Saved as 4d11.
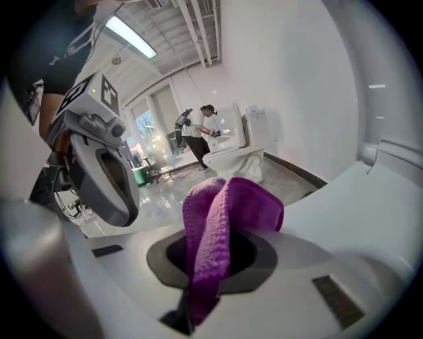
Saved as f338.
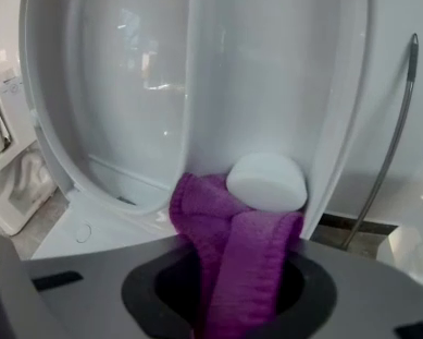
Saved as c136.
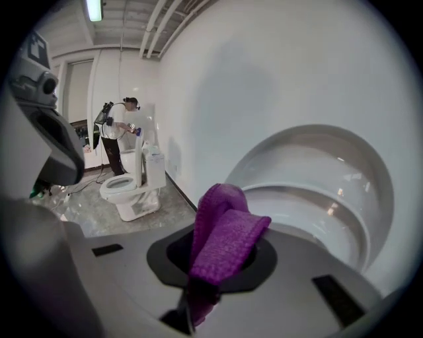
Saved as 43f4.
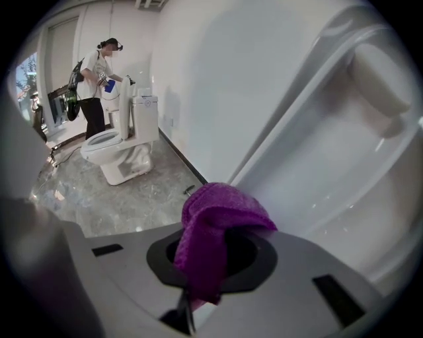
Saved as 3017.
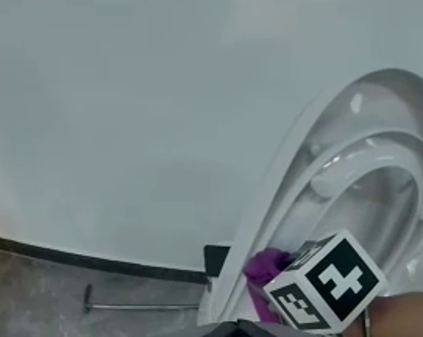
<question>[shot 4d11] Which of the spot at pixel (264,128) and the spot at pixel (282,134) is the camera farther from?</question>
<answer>The spot at pixel (282,134)</answer>
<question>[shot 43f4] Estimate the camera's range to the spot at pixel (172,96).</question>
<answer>91.9 cm</answer>
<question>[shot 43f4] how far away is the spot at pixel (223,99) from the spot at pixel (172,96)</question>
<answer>79.3 cm</answer>
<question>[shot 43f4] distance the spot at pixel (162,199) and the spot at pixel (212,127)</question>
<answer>70.2 cm</answer>
